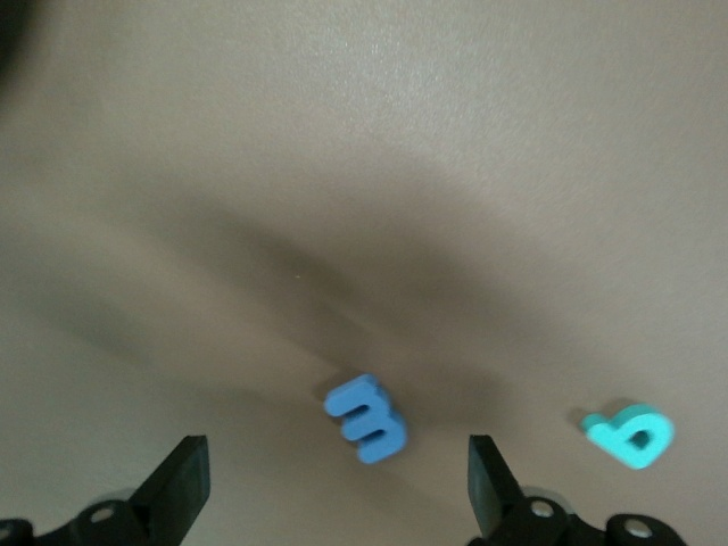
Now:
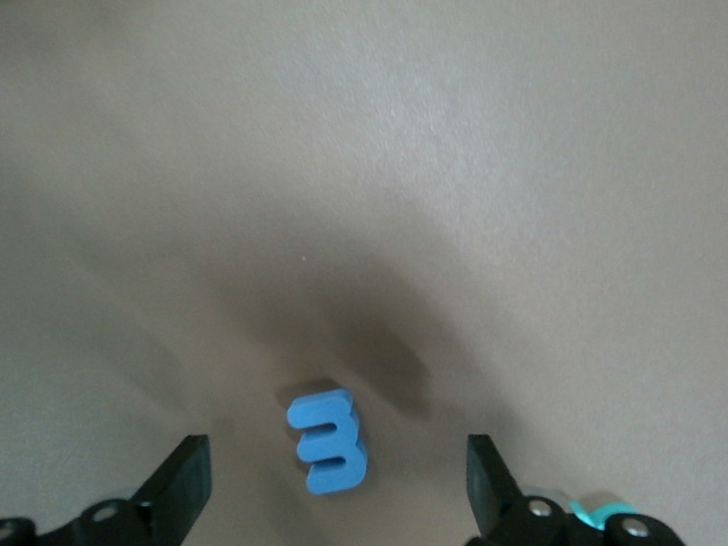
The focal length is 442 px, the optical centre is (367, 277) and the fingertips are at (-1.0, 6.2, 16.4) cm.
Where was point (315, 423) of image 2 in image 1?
[350, 408]
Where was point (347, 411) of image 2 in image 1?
[373, 392]
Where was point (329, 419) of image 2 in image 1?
[361, 402]
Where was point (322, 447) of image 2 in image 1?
[362, 425]
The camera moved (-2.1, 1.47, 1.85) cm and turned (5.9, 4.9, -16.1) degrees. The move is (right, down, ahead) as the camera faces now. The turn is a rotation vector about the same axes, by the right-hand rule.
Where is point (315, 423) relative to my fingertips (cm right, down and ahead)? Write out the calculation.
In image 1: (350, 408)
Lens distortion: small
With the camera's turn undone = (350, 408) rotated by (-5.9, -4.9, 16.1) degrees = (267, 444)
Shift in x = 267 − 315 = -48 px
Pixels from centre = 267 − 367 = -100 px
Depth = (focal length × move right − pixels from centre × move ahead) ÷ shift = (442 × (-2.1) − (-100) × 1.85) ÷ (-48) = (-928.2 − (-185)) ÷ (-48) = -743.2 ÷ (-48) = 15.5 cm
Right of the camera = (x − centre x) × depth ÷ focal length = (315 − 367) × 15.5 ÷ 442 = -1.8 cm
Down from the camera = (y − centre y) × depth ÷ focal length = (423 − 277) × 15.5 ÷ 442 = 5.1 cm
From the fingertips = (right, down, depth) − fingertips = (-1.8, 5.1, 15.5) − (-1.0, 6.2, 16.4) = (-0.8, -1.1, -0.9) cm
Between the fingers? maybe
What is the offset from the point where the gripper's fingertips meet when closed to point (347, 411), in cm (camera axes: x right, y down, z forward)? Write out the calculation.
In image 1: (373, 392)
Lens distortion: small
With the camera's turn undone = (373, 392) rotated by (-5.9, -4.9, 16.1) degrees = (295, 434)
Shift in x = 295 − 347 = -52 px
Pixels from centre = 295 − 367 = -72 px
Depth = (focal length × move right − pixels from centre × move ahead) ÷ shift = (442 × (-2.1) − (-72) × 1.85) ÷ (-52) = (-928.2 − (-133.2)) ÷ (-52) = -795 ÷ (-52) = 15.3 cm
Right of the camera = (x − centre x) × depth ÷ focal length = (347 − 367) × 15.3 ÷ 442 = -0.7 cm
Down from the camera = (y − centre y) × depth ÷ focal length = (411 − 277) × 15.3 ÷ 442 = 4.6 cm
From the fingertips = (right, down, depth) − fingertips = (-0.7, 4.6, 15.3) − (-1.0, 6.2, 16.4) = (0.3, -1.6, -1.1) cm
Between the fingers? maybe
